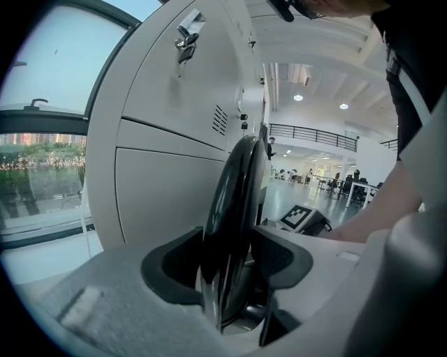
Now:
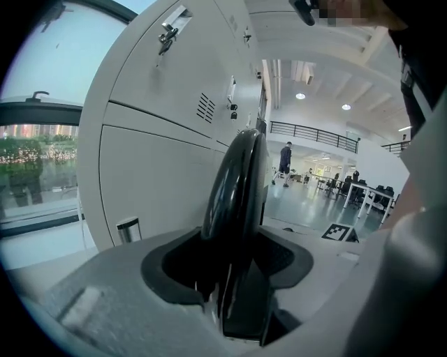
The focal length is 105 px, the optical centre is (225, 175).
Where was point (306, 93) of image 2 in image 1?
[303, 94]
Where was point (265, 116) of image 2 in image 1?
[264, 119]
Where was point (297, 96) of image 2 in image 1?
[295, 98]
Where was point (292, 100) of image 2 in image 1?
[291, 102]
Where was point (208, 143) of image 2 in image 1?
[221, 156]
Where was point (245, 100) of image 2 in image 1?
[251, 107]
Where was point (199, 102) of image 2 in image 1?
[214, 114]
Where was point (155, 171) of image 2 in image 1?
[176, 192]
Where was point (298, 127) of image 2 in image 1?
[297, 129]
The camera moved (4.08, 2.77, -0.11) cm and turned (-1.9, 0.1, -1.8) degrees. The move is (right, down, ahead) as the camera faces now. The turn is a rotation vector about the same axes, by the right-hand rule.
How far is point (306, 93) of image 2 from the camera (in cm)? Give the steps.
Match in image 1: (303, 94)
Lens distortion: too large to triangulate
Depth ≈ 417.5 cm
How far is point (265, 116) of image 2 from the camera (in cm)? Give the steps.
Match in image 1: (264, 119)
Lens distortion: too large to triangulate
Depth ≈ 565.8 cm
